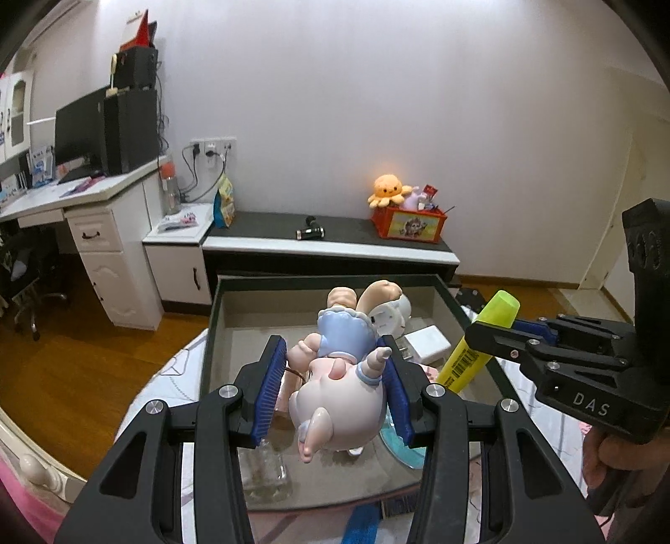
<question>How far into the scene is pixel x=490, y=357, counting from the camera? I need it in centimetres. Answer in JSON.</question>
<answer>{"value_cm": 15.0}</answer>
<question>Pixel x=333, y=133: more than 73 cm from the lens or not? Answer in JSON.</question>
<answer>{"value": true}</answer>
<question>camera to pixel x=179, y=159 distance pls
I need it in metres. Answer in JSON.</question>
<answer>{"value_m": 1.047}</answer>
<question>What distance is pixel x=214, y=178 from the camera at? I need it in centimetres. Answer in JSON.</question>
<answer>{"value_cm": 113.4}</answer>
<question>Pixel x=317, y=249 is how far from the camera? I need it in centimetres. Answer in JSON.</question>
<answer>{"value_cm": 104.0}</answer>
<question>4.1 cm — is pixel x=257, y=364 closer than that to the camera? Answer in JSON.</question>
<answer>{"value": false}</answer>
